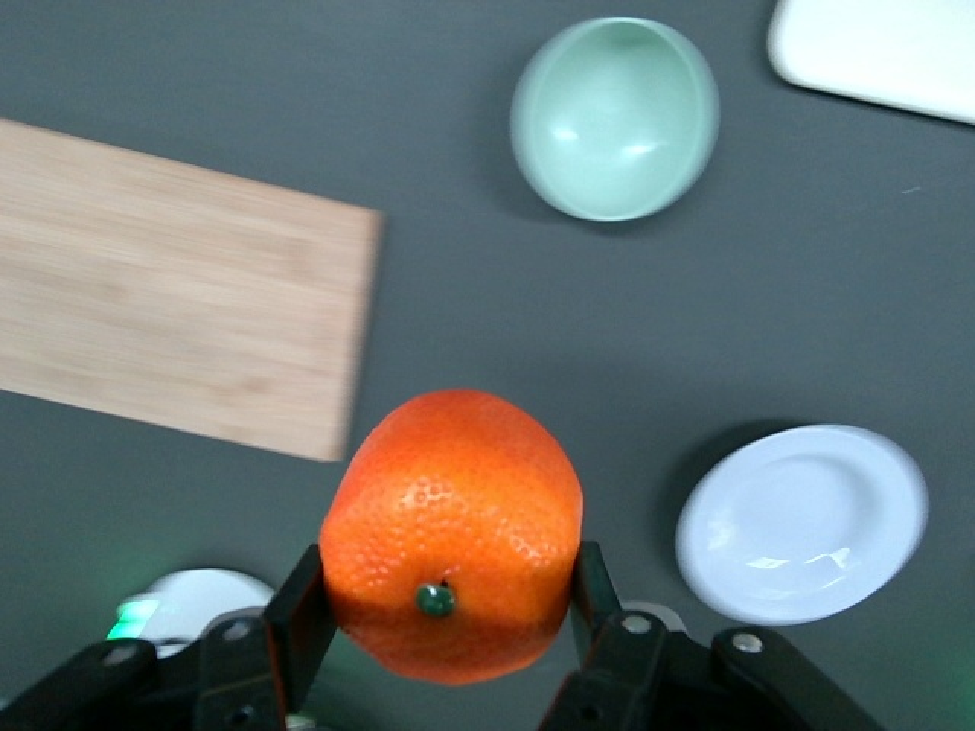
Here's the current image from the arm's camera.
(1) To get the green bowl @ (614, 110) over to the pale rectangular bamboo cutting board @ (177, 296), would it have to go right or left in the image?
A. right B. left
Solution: B. left
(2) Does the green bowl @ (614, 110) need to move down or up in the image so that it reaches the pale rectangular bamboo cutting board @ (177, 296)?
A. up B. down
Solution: B. down
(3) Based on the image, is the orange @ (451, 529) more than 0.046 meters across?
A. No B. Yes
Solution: B. Yes
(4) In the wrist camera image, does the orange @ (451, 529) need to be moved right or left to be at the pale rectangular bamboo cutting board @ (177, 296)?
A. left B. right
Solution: A. left
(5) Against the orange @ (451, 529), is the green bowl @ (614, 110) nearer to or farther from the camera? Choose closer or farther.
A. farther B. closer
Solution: A. farther
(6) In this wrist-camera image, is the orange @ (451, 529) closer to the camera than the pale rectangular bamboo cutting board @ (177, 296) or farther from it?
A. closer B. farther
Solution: A. closer
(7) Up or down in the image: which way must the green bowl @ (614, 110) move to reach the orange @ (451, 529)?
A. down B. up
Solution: A. down
